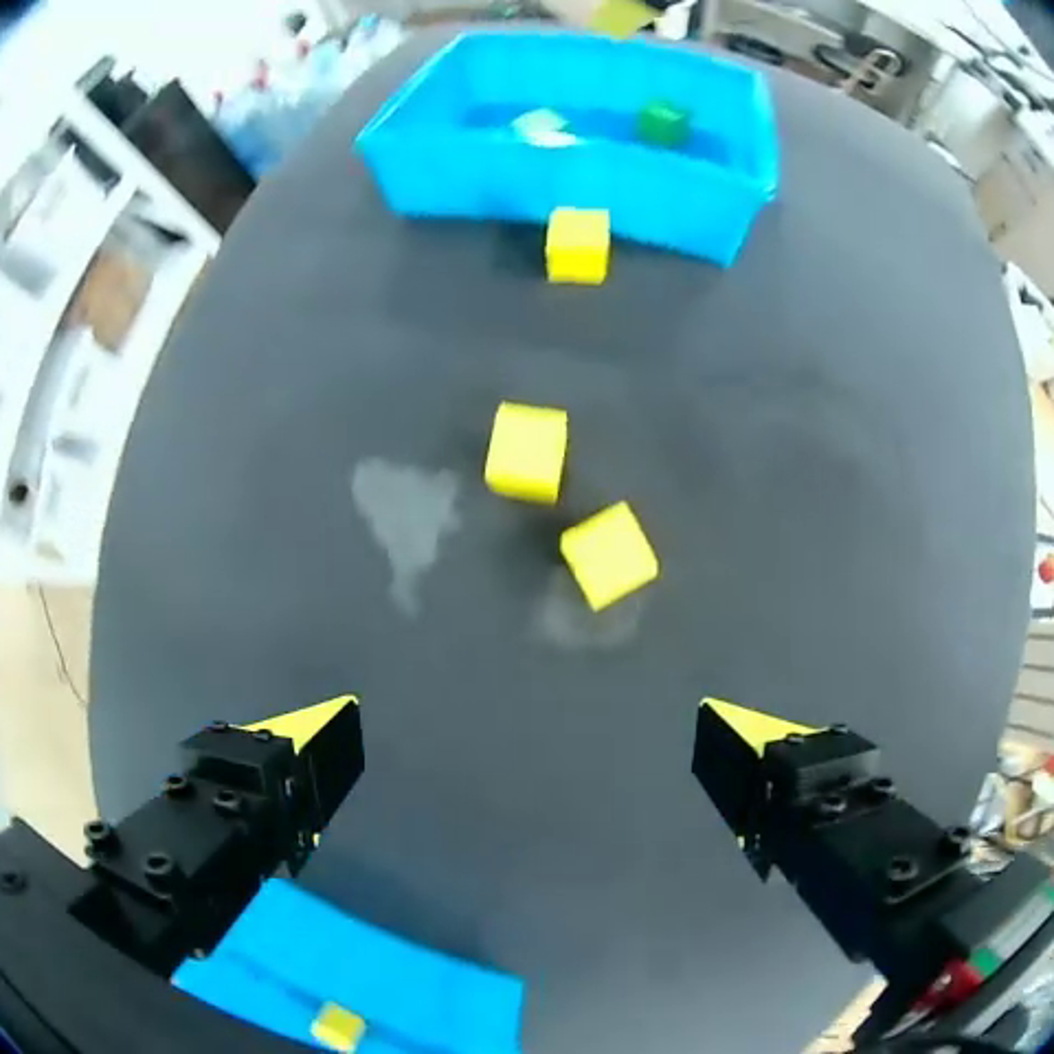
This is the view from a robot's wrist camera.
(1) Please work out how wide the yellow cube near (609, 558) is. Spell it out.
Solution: Three centimetres.
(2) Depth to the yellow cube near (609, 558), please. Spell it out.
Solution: Eighteen centimetres.
